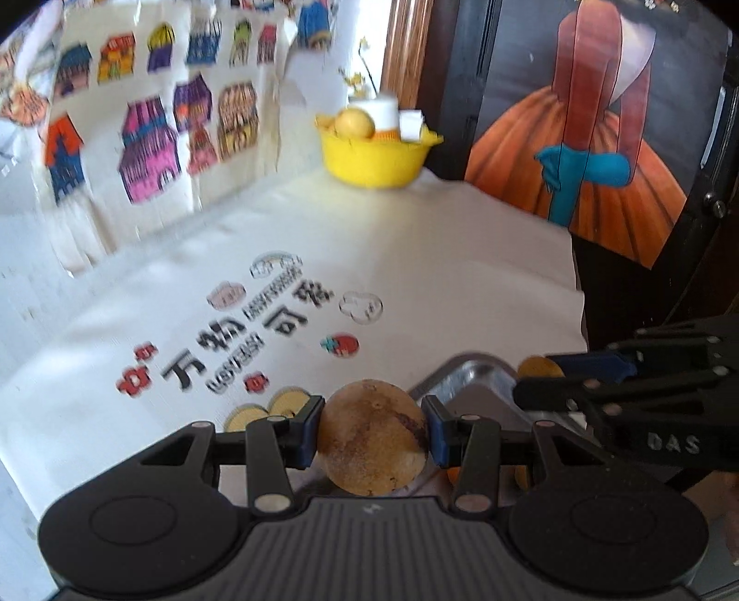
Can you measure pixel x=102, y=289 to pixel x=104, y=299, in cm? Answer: 1.7 centimeters
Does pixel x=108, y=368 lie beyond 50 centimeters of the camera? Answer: No
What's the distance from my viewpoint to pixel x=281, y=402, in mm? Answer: 240 millimeters
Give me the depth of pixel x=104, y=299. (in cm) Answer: 28.1 centimeters
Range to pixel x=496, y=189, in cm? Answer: 80.1 centimeters
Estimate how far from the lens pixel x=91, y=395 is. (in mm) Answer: 205 millimeters
